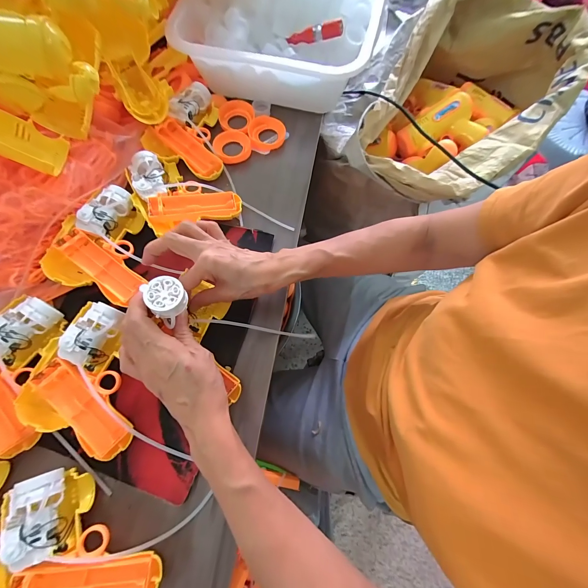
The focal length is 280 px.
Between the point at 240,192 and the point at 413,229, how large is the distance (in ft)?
0.80

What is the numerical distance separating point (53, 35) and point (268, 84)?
253 millimetres

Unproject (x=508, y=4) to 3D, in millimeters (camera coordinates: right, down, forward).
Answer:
(430, -580, 553)

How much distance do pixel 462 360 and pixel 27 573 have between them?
1.332 ft

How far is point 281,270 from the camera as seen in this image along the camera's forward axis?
0.30m

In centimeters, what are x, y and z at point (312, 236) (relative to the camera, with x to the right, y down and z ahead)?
(4.6, -14.5, 69.7)

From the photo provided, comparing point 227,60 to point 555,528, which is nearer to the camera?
point 555,528

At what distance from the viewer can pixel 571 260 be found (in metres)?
0.18

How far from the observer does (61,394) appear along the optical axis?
288mm

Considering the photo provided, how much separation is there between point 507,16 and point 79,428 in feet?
3.27

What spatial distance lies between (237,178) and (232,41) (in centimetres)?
20.7

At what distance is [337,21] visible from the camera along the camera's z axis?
38.9cm

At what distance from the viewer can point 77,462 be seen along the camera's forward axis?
0.943 ft

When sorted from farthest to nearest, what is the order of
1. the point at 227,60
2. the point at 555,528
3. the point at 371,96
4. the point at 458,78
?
the point at 458,78
the point at 371,96
the point at 227,60
the point at 555,528

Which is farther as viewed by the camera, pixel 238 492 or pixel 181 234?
pixel 181 234

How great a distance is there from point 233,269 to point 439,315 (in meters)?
0.21

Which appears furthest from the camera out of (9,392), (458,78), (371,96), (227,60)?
(458,78)

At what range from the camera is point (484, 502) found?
175 mm

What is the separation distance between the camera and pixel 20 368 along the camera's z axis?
11.58 inches

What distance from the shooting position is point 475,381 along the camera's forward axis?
207 mm

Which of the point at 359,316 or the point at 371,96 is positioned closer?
the point at 359,316

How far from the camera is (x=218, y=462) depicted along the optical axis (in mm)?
239

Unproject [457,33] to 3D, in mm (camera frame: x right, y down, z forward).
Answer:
(350, -560, 594)
